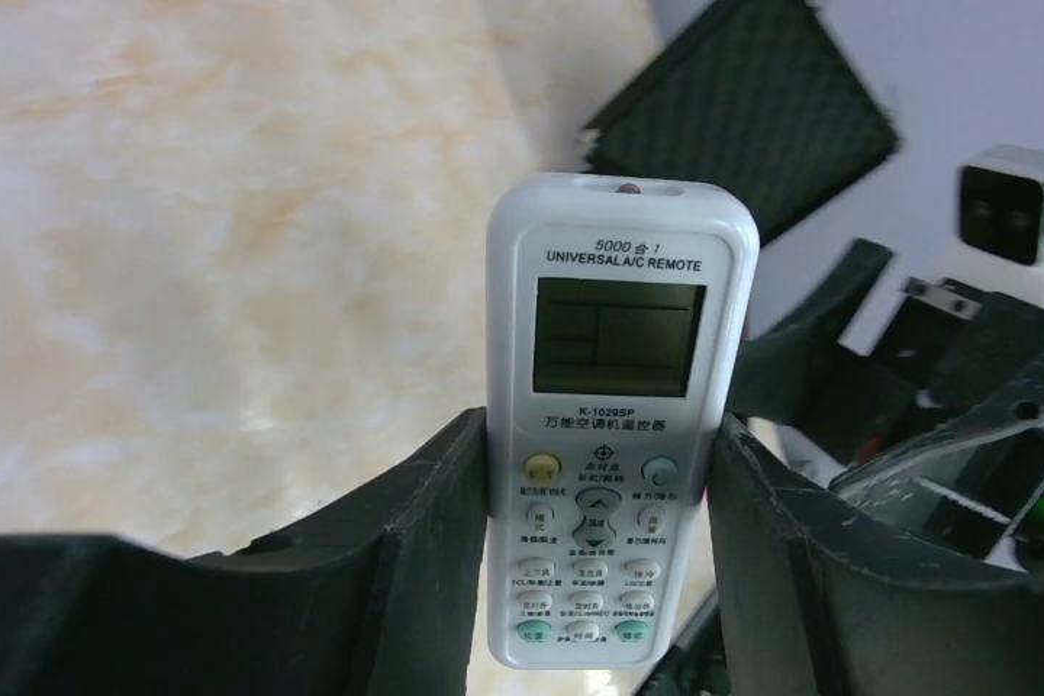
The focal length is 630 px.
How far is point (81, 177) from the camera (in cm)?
30.3
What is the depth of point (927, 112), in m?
0.67
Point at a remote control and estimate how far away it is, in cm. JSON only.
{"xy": [622, 254], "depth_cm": 11.1}
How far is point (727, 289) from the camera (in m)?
0.12
